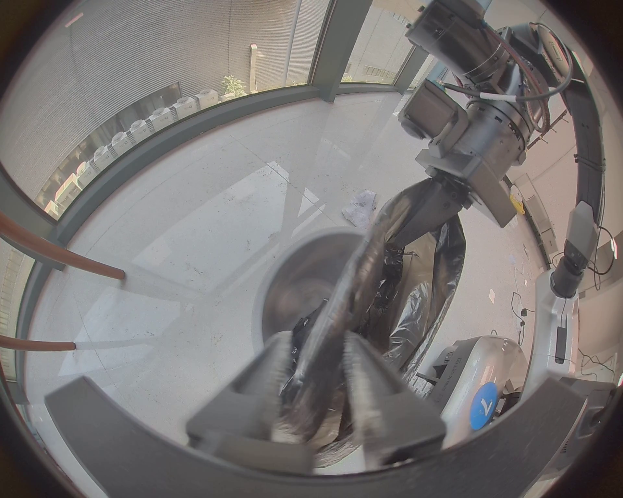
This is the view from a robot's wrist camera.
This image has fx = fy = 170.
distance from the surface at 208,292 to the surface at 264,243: 187 mm
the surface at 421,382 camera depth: 278 mm
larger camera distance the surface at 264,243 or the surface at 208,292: The surface at 264,243
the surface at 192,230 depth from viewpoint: 397 mm
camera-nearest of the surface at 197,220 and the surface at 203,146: The surface at 197,220
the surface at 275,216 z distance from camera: 468 mm
